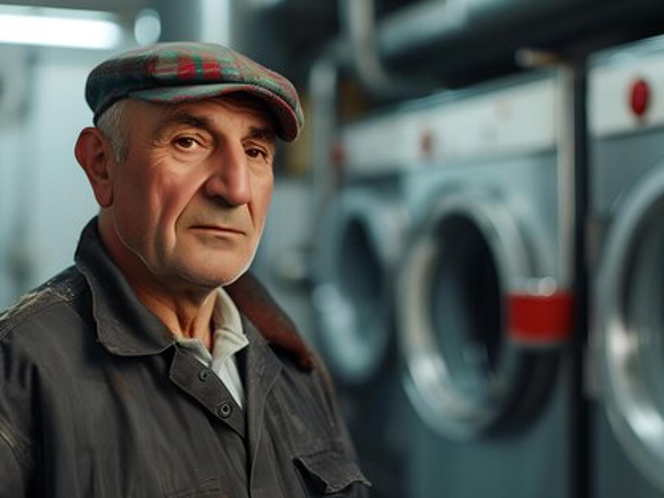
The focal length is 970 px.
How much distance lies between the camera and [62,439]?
3.13 feet

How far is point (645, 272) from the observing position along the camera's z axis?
73.3 inches

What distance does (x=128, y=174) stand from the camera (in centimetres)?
104

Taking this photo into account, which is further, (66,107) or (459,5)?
(66,107)

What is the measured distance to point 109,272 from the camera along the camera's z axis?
1080 millimetres

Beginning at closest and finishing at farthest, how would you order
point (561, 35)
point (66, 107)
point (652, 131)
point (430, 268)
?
point (652, 131), point (561, 35), point (430, 268), point (66, 107)

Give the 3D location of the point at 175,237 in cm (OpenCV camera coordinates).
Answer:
(-16, -1, 103)

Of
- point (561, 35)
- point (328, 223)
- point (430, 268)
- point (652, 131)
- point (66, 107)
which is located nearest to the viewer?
point (652, 131)

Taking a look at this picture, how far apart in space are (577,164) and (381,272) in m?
1.04

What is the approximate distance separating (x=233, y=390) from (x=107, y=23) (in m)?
4.06

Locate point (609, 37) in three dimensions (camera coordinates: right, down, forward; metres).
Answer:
(0.63, -0.48, 2.19)

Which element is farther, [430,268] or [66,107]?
[66,107]

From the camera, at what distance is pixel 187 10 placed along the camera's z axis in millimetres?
3043

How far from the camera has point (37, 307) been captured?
104 cm

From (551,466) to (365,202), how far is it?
1.12 meters

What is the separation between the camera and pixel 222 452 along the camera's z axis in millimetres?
1055

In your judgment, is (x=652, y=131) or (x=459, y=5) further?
(x=459, y=5)

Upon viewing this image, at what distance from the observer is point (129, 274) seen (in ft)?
3.65

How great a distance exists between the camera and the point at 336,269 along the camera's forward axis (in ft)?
10.7

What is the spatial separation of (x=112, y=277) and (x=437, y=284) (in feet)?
5.52

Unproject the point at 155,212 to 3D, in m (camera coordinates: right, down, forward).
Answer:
(-0.18, -0.04, 1.03)

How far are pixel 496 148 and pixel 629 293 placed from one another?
550 mm

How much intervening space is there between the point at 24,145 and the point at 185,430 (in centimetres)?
342
